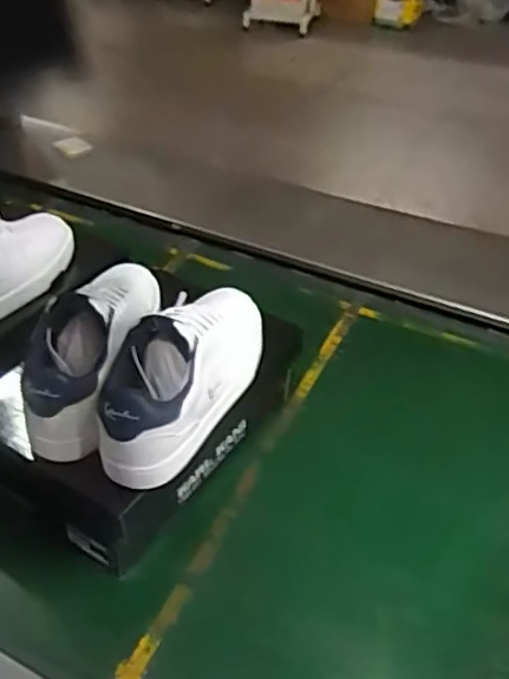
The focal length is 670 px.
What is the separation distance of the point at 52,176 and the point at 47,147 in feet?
0.252

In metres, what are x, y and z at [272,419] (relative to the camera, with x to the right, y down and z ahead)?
(0.020, 0.104, 0.861)

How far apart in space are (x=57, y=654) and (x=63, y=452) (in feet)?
0.751

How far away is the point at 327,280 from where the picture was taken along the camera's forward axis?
3.692 ft

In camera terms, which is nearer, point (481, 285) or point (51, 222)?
point (51, 222)

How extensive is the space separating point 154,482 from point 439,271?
747 mm

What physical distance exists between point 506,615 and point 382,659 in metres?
0.144

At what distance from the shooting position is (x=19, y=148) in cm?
130.3

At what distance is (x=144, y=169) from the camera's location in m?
1.285

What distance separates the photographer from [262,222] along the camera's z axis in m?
1.248

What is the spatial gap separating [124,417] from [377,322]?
0.557 m

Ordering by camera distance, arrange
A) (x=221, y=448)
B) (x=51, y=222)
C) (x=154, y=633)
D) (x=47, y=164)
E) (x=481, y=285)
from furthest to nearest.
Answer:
(x=47, y=164), (x=481, y=285), (x=51, y=222), (x=221, y=448), (x=154, y=633)

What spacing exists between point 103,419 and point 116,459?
4.1 cm

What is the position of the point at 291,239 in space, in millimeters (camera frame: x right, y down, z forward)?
(61, -177, 1244)

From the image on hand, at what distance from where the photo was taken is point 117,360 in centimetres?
62.7

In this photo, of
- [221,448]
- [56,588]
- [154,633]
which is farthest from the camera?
[221,448]

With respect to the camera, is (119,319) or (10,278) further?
(10,278)

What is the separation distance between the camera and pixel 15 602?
2.223 feet

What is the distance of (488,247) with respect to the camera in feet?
3.854

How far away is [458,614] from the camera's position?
690 millimetres

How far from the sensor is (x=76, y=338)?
2.196 feet

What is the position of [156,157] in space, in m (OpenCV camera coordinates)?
(-0.198, -0.355, 1.347)

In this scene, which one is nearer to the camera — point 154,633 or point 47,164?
point 154,633
